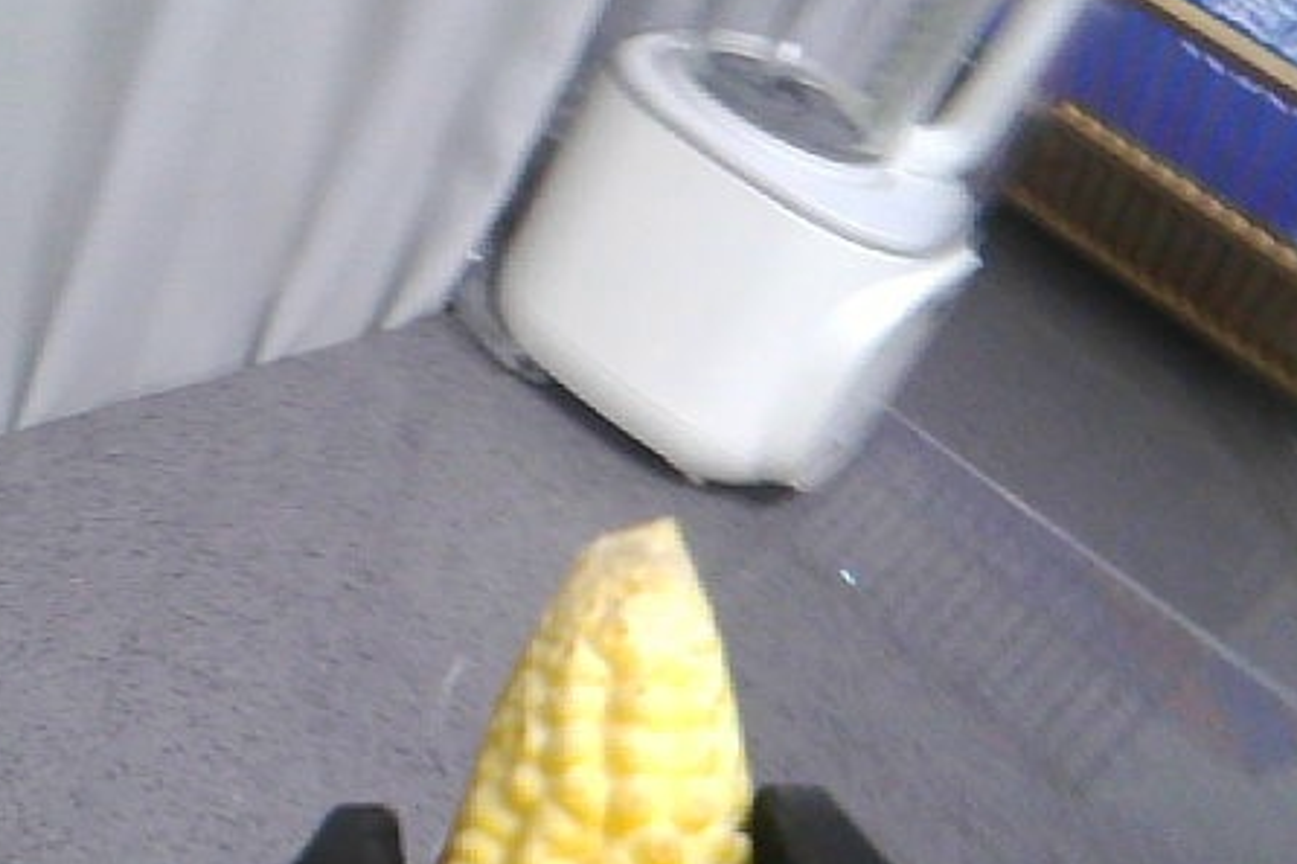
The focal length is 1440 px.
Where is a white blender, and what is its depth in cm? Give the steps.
Location: (737, 257)
Endpoints: (623, 41), (974, 230)
Span in pixels = √((974 - 623)² + (230 - 41)²) = 399 px
True span ≈ 20.8 cm
Distance from the camera = focal length × true span / span in pixels = 1440 × 20.8 / 399 = 75.1 cm
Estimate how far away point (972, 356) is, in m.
1.19
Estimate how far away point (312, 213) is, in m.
0.65
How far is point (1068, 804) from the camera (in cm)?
76.0
